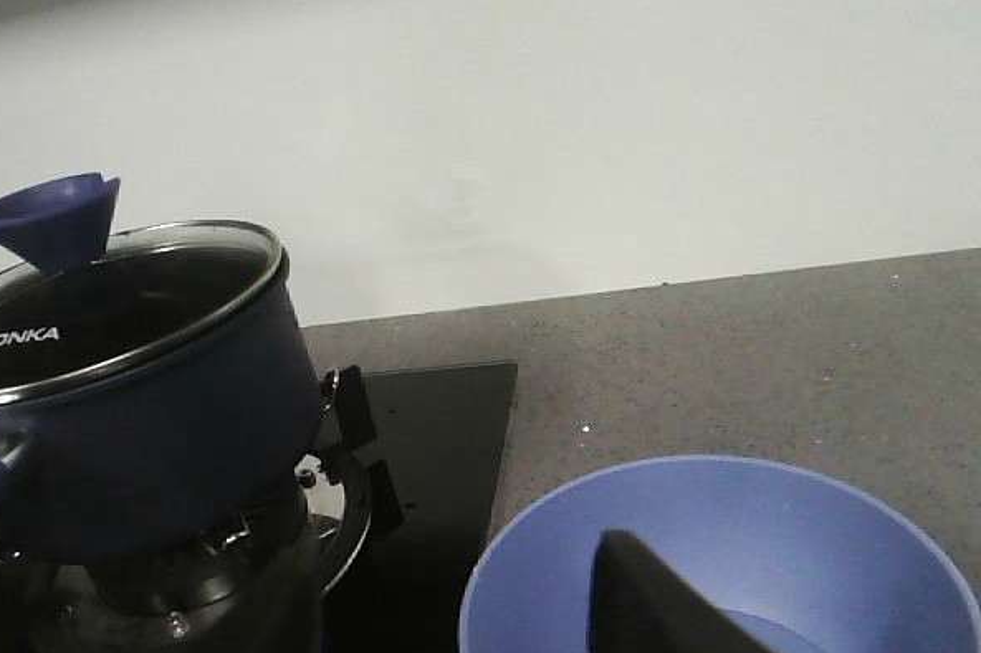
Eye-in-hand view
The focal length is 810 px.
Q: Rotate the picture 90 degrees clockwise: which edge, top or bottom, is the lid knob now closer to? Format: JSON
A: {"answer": "top"}
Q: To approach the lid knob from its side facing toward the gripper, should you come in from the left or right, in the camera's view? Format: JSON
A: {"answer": "right"}
